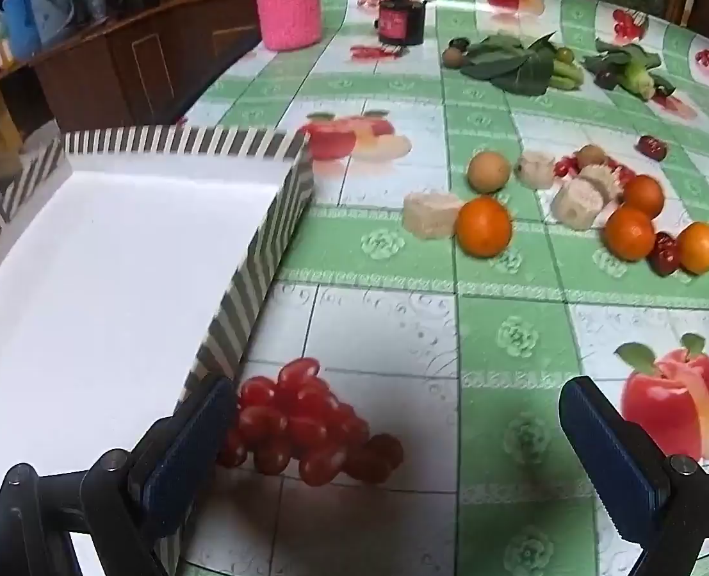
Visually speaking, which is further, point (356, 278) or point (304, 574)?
point (356, 278)

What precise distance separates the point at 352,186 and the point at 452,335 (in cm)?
12.0

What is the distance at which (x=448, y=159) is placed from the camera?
0.261 metres

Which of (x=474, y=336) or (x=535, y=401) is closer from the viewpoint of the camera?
(x=535, y=401)

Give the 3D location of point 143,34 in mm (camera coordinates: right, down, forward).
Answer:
(-755, -845, 1005)

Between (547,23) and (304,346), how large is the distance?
590 millimetres

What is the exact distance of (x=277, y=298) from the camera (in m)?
0.194

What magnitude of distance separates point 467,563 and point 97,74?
1.570m

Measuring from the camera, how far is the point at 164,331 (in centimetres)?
17.6

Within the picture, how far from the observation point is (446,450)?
0.145 metres

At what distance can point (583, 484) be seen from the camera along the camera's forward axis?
127mm

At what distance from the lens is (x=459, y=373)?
0.537ft

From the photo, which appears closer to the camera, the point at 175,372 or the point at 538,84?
the point at 175,372

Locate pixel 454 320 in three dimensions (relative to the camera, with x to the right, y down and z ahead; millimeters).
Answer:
(47, 15, 181)

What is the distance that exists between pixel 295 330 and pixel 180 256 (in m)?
0.082

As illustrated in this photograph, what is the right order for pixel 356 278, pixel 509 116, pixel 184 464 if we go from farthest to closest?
pixel 509 116, pixel 356 278, pixel 184 464

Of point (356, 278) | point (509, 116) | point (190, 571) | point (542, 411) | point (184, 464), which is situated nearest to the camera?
point (184, 464)

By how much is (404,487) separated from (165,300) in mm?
143

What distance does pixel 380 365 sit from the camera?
0.169 meters

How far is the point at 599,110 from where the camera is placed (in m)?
0.311

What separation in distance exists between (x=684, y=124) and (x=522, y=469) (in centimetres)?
45.0

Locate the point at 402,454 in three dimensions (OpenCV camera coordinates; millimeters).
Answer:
(18, 66, 145)

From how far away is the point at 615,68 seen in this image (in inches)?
13.45
